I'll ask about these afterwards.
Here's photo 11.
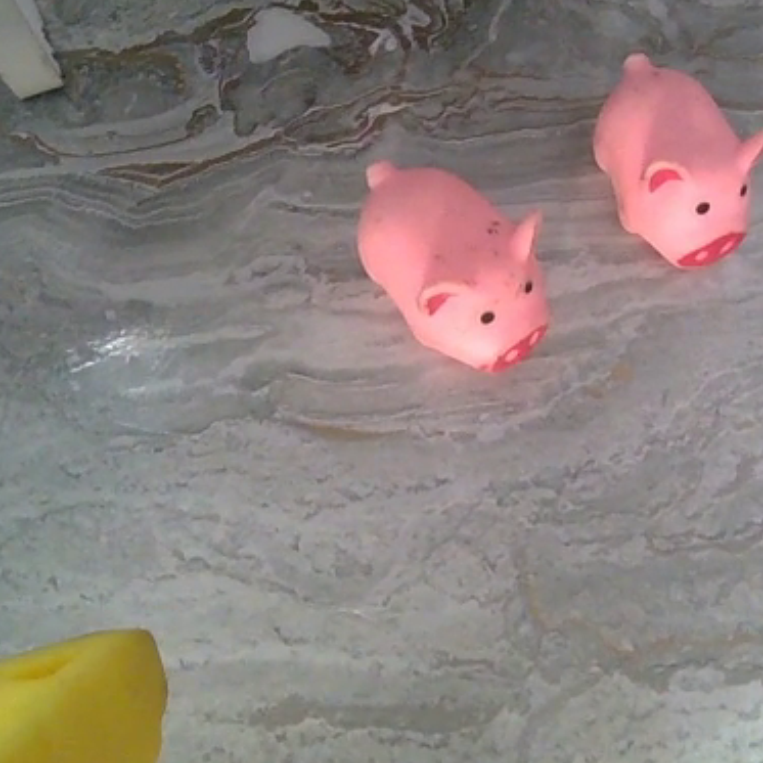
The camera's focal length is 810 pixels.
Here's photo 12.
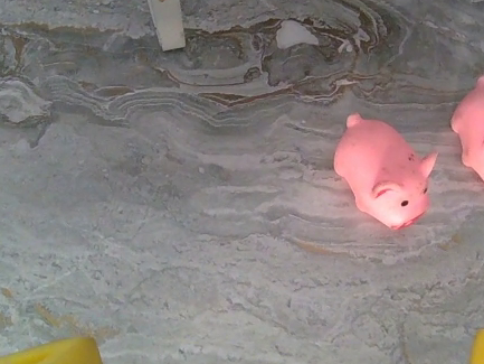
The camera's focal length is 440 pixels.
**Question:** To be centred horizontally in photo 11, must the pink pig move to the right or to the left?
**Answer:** Left.

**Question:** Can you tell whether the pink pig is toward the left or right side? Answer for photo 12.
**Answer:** Right.

